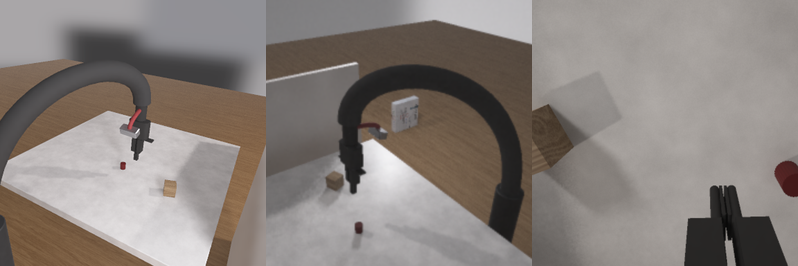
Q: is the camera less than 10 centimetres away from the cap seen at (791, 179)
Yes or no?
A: No.
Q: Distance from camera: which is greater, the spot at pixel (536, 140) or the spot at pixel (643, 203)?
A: The spot at pixel (643, 203).
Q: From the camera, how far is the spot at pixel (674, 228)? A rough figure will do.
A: 28 centimetres.
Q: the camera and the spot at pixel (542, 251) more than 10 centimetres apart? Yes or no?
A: Yes.
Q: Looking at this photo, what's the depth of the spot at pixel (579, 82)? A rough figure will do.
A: 24 centimetres.
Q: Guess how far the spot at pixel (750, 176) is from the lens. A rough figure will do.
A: 25 centimetres.
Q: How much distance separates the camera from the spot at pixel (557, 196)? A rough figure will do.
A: 28 centimetres.
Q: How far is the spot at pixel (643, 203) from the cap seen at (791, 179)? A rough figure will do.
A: 14 centimetres.
